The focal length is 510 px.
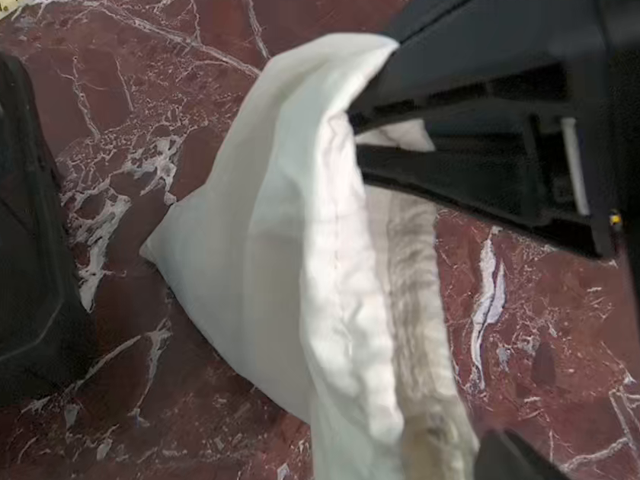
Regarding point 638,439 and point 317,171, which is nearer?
point 317,171

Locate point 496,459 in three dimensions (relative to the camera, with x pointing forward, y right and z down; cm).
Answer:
(10.1, 2.9, 3.5)

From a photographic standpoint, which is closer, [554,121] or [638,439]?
[554,121]

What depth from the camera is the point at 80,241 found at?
0.388 metres

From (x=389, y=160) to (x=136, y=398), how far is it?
0.279 metres

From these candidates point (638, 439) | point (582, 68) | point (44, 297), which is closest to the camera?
point (582, 68)

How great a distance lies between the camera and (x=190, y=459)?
338 millimetres

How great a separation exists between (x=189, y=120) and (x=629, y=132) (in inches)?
15.69

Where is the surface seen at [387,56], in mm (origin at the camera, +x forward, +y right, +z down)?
(115, 15, -39)

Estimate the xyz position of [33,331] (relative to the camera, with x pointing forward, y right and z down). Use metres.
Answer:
(0.244, -0.144, 0.043)

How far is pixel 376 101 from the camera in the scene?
0.377ft

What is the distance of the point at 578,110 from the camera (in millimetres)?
93

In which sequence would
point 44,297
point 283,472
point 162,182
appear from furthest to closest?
point 162,182, point 283,472, point 44,297

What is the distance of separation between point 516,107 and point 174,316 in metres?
0.318

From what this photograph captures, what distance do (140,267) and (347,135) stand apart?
1.013ft

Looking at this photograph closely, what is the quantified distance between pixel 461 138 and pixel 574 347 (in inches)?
11.81

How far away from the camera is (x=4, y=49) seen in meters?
0.461

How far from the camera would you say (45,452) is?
0.328m

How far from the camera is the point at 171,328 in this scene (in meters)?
0.369

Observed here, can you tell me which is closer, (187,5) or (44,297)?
(44,297)

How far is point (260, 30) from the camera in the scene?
49.7 centimetres

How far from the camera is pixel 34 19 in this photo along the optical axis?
1.579ft

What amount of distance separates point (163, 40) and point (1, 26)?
18.1 centimetres
